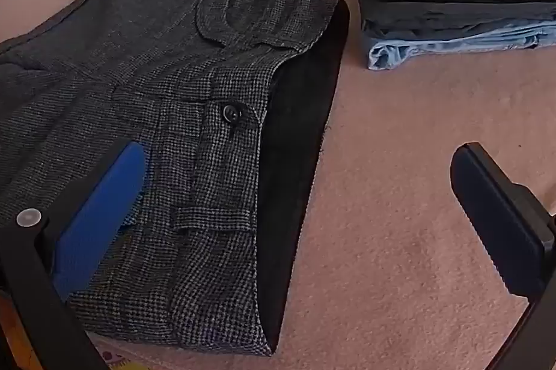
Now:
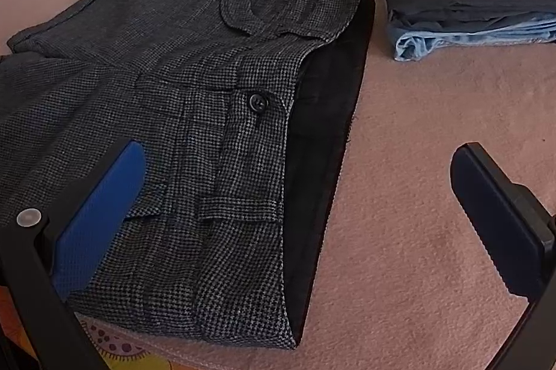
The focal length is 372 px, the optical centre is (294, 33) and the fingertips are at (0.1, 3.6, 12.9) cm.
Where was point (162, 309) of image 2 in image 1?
[138, 317]
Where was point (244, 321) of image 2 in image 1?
[218, 328]
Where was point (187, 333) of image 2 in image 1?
[164, 340]
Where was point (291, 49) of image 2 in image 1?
[264, 60]
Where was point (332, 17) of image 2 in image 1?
[305, 27]
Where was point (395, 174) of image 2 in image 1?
[369, 183]
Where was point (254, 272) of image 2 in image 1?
[228, 280]
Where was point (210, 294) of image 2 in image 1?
[184, 302]
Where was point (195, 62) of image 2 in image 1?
[169, 73]
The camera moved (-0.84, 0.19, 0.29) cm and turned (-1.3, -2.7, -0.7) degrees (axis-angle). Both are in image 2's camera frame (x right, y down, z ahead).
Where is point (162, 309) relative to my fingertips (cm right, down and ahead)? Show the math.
Same point in image 1: (138, 317)
Lens distortion: too large to triangulate
Estimated depth: about 15.0 cm
Right of the camera: about -7.2 cm
Down from the camera: about 14.9 cm
From the fingertips = (right, down, depth) - fingertips = (-7.2, 14.9, 15.0) - (0.1, 3.6, 12.9) = (-7.3, 11.3, 2.1) cm
If I closed now, would that point be between the fingertips? no
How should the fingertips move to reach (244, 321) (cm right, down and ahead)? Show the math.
Same point in image 1: (218, 328)
Lens distortion: too large to triangulate
Estimated depth: about 14.8 cm
Right of the camera: about -2.6 cm
Down from the camera: about 14.8 cm
From the fingertips = (right, down, depth) - fingertips = (-2.6, 14.8, 14.8) - (0.1, 3.6, 12.9) = (-2.7, 11.2, 1.9) cm
If I closed now, would that point be between the fingertips? no
